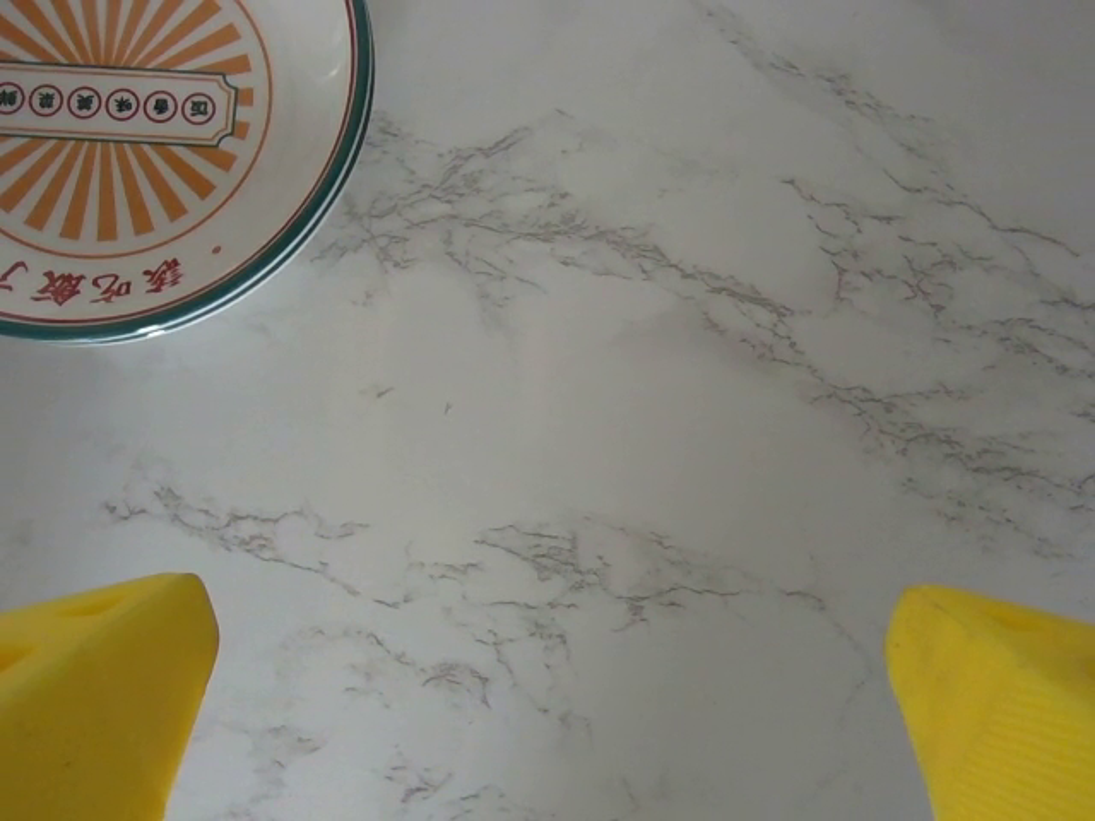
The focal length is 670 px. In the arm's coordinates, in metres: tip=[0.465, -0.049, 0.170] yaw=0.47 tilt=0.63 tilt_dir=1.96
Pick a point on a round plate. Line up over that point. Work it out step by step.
Round plate: at (183, 135)
Going straight down, the gripper lands at: (529, 534)
Offset right in the image ≈ -0.135 m
Offset up in the image ≈ 0.150 m
Image right, in the arm's axes = (cos(yaw), sin(yaw)) = (cos(0.47), sin(0.47)) = (0.892, 0.453)
Image up, in the arm's axes = (-sin(yaw), cos(yaw)) = (-0.453, 0.892)
Move = offset right · image right + offset up · image up = -0.135 · (0.892, 0.453) + 0.150 · (-0.453, 0.892) = (-0.188, 0.073) m
New position = tip + move = (0.465, -0.049) + (-0.188, 0.073) = (0.277, 0.024) m
Distance to move = √((-0.188)² + 0.073²) = 0.202 m
Already lined up (within 0.02 m)? 0.202 ≥ 0.02, so no
